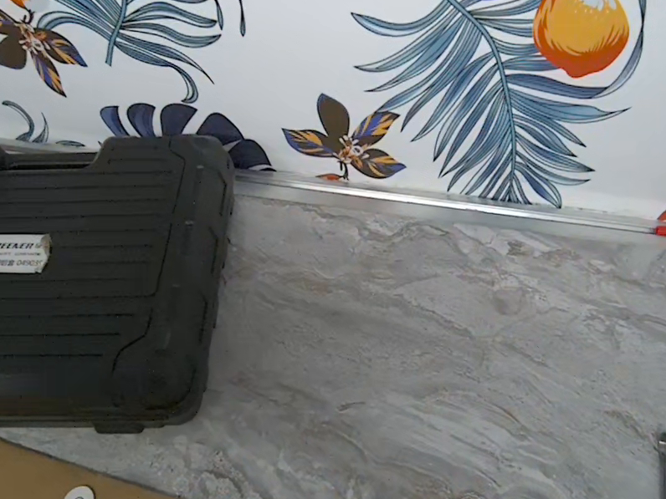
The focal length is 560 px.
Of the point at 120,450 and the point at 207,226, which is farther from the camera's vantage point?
the point at 207,226

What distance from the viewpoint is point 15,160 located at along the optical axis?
0.582 m

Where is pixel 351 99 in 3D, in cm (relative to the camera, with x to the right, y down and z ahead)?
(1.9, -14.1, 59.3)

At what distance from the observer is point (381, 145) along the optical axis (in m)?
0.628

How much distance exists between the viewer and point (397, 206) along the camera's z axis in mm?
635

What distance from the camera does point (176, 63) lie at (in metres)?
0.608

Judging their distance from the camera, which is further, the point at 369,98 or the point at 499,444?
the point at 369,98

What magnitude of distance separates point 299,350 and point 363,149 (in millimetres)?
232

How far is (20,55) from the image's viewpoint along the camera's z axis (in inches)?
25.37

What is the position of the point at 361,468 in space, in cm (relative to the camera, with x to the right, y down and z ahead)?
(2.3, 17.0, 45.2)

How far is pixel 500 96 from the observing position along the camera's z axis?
55.4 cm

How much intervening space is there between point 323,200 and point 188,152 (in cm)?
15.5

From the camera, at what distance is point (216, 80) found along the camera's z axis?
611 millimetres

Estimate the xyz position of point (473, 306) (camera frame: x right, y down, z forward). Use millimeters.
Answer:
(138, 54, 548)

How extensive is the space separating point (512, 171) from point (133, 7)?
1.361 feet

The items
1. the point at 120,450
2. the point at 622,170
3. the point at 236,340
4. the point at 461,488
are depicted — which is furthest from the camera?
the point at 622,170

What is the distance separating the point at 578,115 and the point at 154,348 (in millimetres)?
438

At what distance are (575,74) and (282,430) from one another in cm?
39.7

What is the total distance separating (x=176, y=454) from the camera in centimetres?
46.7

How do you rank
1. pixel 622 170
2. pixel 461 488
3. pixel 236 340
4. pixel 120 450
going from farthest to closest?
pixel 622 170 > pixel 236 340 > pixel 120 450 > pixel 461 488

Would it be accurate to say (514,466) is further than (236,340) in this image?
No

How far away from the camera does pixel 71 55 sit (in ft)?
2.065

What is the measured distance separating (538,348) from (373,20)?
31.9cm
